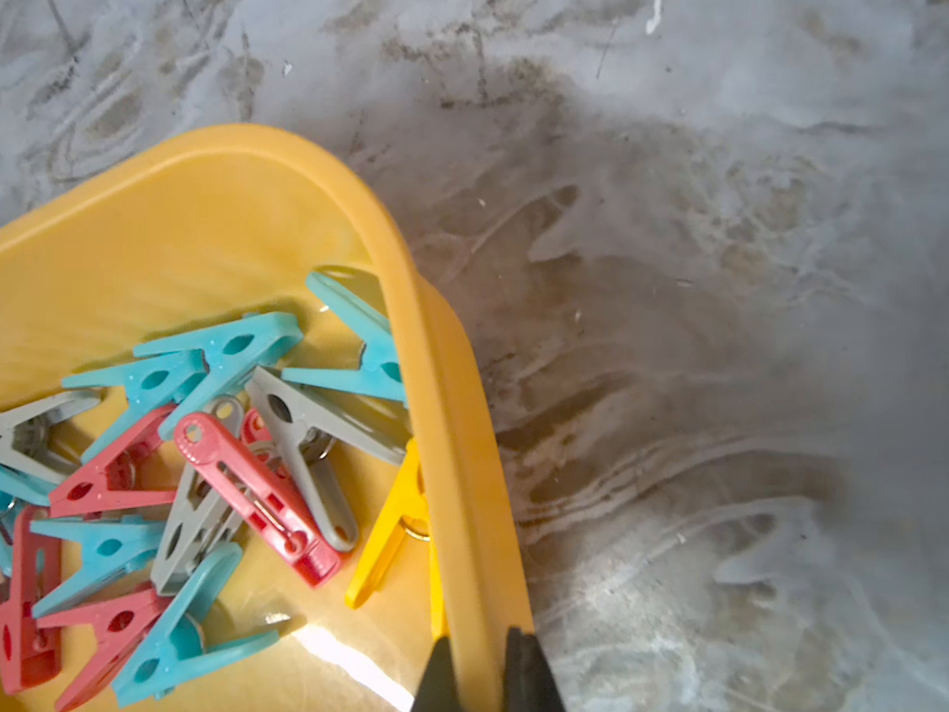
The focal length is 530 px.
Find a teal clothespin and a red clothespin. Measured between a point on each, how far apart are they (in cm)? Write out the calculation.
Teal clothespin: at (371, 379), depth ~ 14.3 cm
Red clothespin: at (266, 500), depth ~ 14.3 cm
Offset across the image ~ 4.1 cm
Depth offset = 14.3 - 14.3 = 0.0 cm
Straight-line distance = sqrt(offset across the image**2 + depth offset**2) = sqrt(4.1**2 + 0.0**2) = 4.1 cm
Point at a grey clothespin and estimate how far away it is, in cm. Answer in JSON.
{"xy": [308, 421], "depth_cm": 14.7}
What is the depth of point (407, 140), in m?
0.155
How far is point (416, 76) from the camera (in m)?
0.153
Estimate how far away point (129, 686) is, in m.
0.160
